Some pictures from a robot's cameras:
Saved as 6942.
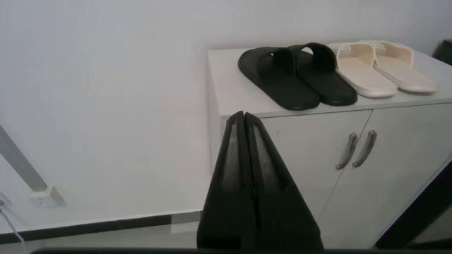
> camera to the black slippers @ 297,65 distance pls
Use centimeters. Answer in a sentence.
Measured from the camera, the black slippers @ 297,65 are 45.1 centimetres away.
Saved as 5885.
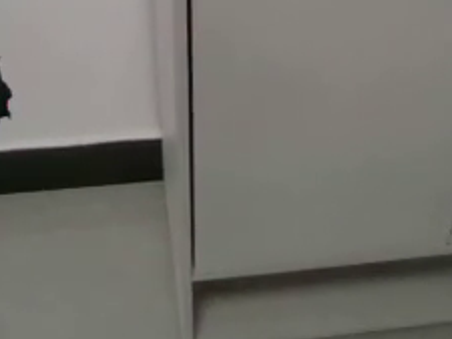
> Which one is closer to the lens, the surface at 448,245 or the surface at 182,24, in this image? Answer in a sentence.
Comparing the surface at 448,245 with the surface at 182,24, the nearer to the camera is the surface at 182,24.
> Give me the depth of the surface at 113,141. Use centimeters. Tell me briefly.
The surface at 113,141 is at a depth of 87.2 centimetres.
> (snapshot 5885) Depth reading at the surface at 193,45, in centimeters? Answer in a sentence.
Along the camera's viewing axis, the surface at 193,45 is 45.7 centimetres out.
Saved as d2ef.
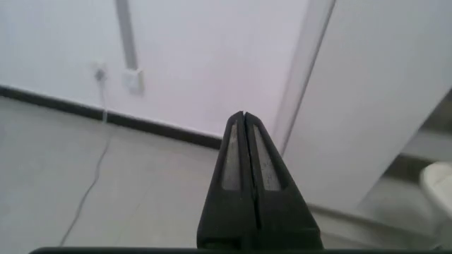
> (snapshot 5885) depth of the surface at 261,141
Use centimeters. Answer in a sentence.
The distance between the lens and the surface at 261,141 is 53.6 centimetres.
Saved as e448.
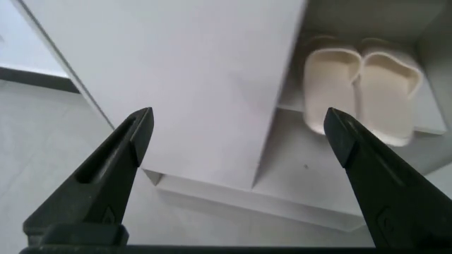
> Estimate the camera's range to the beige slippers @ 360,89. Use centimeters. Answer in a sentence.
The camera is separated from the beige slippers @ 360,89 by 39.5 centimetres.
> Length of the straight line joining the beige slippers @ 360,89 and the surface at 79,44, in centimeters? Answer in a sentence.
Taking depth into account, the beige slippers @ 360,89 and the surface at 79,44 are 42.2 centimetres apart.
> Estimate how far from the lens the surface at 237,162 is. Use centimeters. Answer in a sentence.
Looking through the camera, the surface at 237,162 is about 43.5 centimetres away.
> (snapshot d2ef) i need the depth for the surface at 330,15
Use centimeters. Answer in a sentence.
The range from the camera to the surface at 330,15 is 41.5 centimetres.
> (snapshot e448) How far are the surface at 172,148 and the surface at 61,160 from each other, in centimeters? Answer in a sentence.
The distance of the surface at 172,148 from the surface at 61,160 is about 52.8 centimetres.
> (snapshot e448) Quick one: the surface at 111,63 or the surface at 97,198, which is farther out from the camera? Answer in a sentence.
Looking at the surface at 97,198 and the surface at 111,63, the one further back is the surface at 111,63.
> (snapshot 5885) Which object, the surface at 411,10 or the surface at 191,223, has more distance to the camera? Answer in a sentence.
Checking the surface at 411,10 against the surface at 191,223, the farther from the camera turns out to be the surface at 191,223.
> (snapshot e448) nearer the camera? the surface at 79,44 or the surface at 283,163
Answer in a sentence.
Of the surface at 79,44 and the surface at 283,163, the lower depth value goes to the surface at 79,44.
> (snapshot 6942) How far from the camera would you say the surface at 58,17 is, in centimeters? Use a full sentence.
The camera's distance to the surface at 58,17 comes out to 52.1 centimetres.
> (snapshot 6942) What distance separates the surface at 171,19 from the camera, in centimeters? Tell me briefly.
The scene depth at the surface at 171,19 is 56.0 centimetres.
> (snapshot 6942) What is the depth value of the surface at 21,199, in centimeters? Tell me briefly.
The surface at 21,199 is at a depth of 83.6 centimetres.
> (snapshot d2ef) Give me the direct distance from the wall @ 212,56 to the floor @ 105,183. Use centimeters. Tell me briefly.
Straight-line distance, the wall @ 212,56 to the floor @ 105,183: 64.7 centimetres.
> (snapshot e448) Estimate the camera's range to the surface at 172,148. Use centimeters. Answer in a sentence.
Along the camera's viewing axis, the surface at 172,148 is 43.8 centimetres out.
